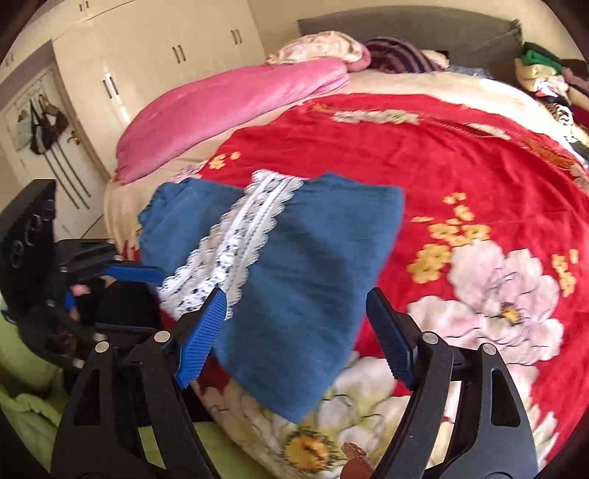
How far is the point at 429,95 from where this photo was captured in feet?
1.593

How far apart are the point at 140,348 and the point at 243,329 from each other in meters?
0.120

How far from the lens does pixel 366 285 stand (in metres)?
0.168

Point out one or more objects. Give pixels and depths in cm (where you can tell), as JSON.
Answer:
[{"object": "rolled pink quilt", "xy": [228, 99], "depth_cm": 67.2}, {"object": "grey headboard", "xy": [405, 26]}, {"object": "red floral blanket", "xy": [423, 155], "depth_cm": 28.7}]

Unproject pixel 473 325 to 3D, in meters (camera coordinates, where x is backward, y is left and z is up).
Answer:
(-0.124, -0.138, -0.069)

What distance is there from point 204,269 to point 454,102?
754 millimetres

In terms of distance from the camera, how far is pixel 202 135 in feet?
2.193

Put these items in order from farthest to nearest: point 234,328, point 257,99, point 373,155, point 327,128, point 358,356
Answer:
point 257,99, point 327,128, point 373,155, point 234,328, point 358,356

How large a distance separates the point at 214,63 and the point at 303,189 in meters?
2.652

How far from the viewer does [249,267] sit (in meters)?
0.209

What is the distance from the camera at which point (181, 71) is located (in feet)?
5.478

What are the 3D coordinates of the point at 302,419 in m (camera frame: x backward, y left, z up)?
(-0.120, -0.006, -0.128)

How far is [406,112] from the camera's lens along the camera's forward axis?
428 millimetres

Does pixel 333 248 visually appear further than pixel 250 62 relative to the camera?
No

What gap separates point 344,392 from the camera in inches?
4.98

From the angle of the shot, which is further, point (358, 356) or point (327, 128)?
point (327, 128)

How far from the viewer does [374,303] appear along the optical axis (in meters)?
0.099

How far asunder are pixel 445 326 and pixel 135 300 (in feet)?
1.165
